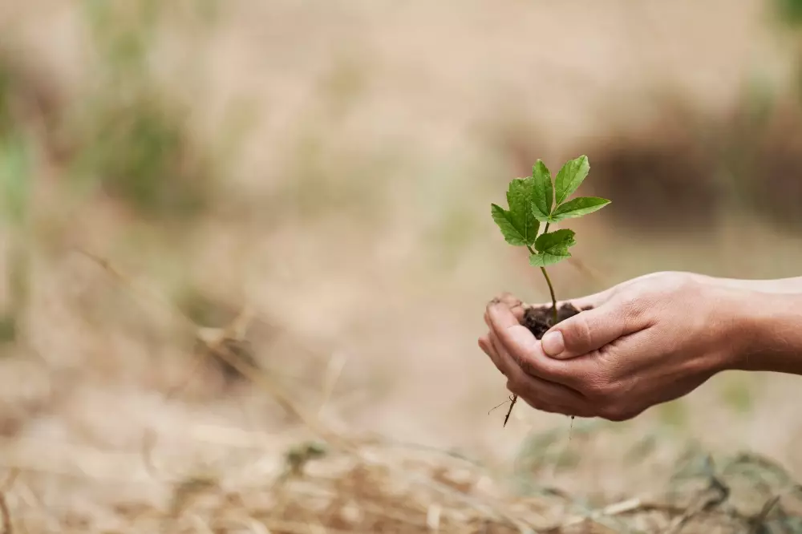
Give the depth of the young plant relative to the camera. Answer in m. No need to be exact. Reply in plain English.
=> The distance between the lens and the young plant is 0.76 metres.
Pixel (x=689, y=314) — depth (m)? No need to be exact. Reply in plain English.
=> From the look of it, pixel (x=689, y=314) is 0.79 metres from the camera.
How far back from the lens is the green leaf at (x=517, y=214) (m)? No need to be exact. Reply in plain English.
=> From the look of it, the green leaf at (x=517, y=214) is 0.77 metres from the camera.
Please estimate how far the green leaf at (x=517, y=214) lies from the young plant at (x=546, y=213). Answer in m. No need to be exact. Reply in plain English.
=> The estimated distance from the young plant at (x=546, y=213) to the green leaf at (x=517, y=214) is 0.02 metres.
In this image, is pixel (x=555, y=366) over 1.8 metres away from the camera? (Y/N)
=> N
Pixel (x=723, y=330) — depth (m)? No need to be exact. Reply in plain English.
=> Looking through the camera, pixel (x=723, y=330) is about 0.80 metres away.
